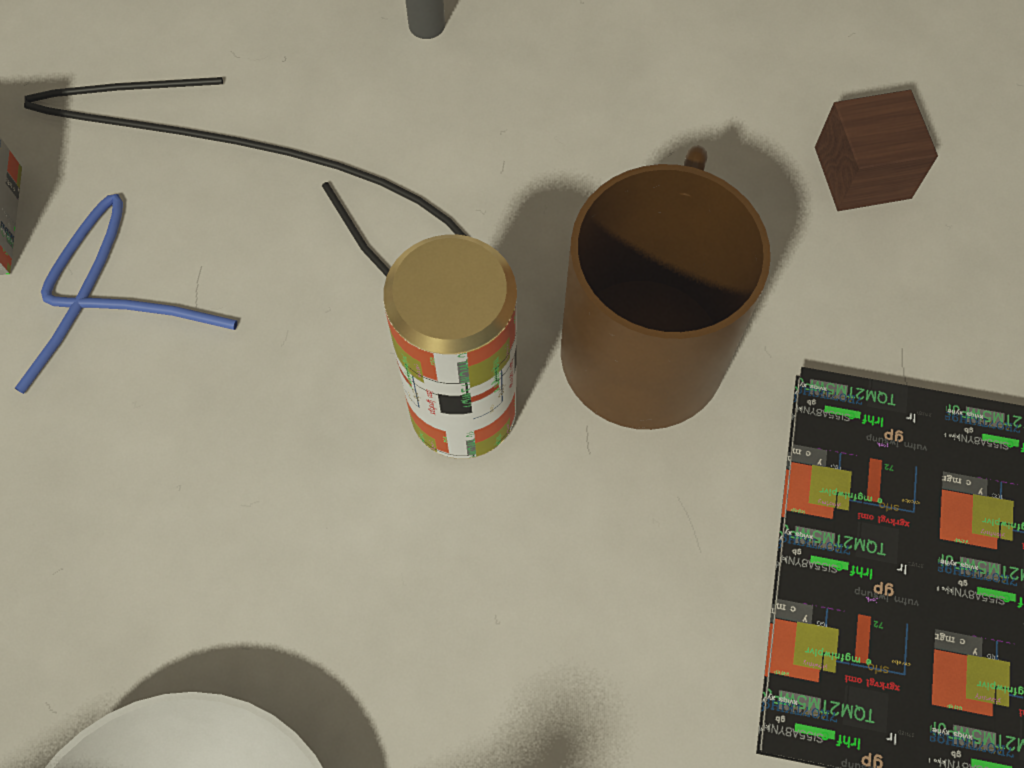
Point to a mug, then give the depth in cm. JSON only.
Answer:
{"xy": [659, 280], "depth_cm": 58.1}

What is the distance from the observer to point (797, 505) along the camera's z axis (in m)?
0.528

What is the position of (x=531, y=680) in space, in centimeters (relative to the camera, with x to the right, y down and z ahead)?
(0.9, 13.6, 50.9)

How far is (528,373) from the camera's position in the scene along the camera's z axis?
0.568 metres

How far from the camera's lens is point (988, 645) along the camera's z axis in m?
0.503

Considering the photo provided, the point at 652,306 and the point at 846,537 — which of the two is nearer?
the point at 846,537

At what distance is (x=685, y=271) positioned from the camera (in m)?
0.562

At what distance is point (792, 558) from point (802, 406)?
0.254 feet

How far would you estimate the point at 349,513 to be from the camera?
1.769ft

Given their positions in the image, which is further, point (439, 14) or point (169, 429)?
point (439, 14)

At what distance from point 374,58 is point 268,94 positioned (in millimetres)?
65

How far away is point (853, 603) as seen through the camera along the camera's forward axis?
0.510m

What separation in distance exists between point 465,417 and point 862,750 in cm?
22.7

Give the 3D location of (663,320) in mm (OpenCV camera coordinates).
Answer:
(78, -33, 575)

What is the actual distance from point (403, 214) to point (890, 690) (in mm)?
341

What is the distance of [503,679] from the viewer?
0.509 m

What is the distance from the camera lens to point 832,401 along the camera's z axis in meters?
0.549

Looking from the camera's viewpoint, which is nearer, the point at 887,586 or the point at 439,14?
the point at 887,586
